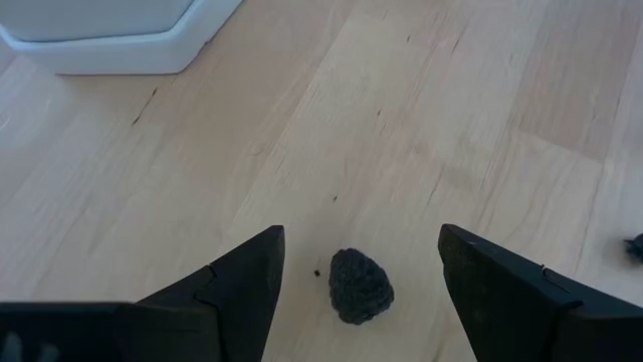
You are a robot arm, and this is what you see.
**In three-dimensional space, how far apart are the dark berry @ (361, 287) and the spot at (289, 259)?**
roughly 0.034 m

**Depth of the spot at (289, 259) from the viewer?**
roughly 0.140 m

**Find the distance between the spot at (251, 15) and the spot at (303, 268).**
roughly 0.136 m

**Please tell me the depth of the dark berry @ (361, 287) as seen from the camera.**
roughly 0.123 m

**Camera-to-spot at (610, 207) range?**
roughly 0.153 m

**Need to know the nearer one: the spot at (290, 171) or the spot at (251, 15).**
the spot at (290, 171)

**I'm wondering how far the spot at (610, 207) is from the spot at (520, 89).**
roughly 0.071 m

